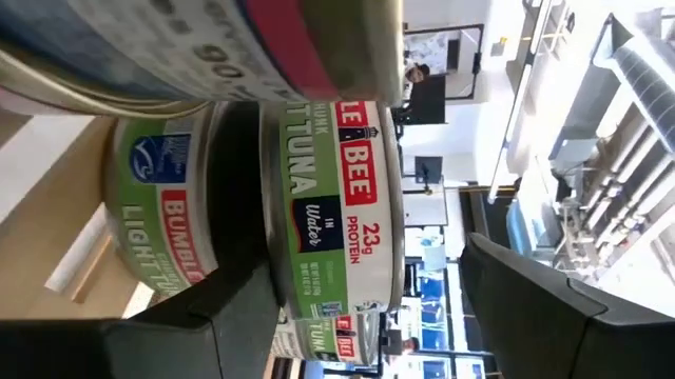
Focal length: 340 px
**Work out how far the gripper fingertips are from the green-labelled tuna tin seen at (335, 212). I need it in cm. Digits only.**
2.8

